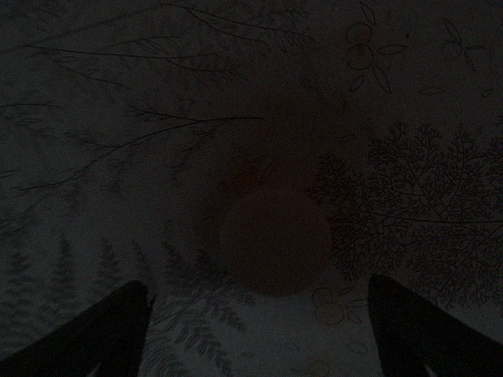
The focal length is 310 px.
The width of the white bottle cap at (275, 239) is 3.9 centimeters.
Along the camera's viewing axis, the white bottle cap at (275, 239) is 10.5 centimeters out.
